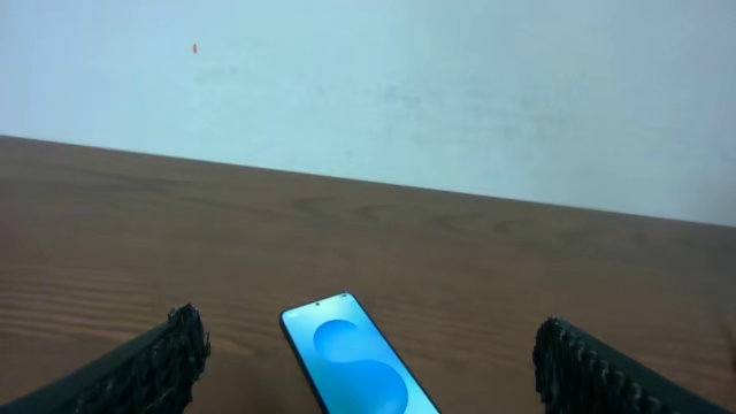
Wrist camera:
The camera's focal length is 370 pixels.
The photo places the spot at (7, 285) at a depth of 32.0 cm.
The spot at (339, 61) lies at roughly 53.1 cm from the camera.
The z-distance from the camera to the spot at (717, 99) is 58.5 cm.
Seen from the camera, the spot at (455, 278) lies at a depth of 43.2 cm.
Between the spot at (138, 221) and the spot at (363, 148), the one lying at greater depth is the spot at (363, 148).
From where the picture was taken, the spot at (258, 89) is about 54.3 cm away.
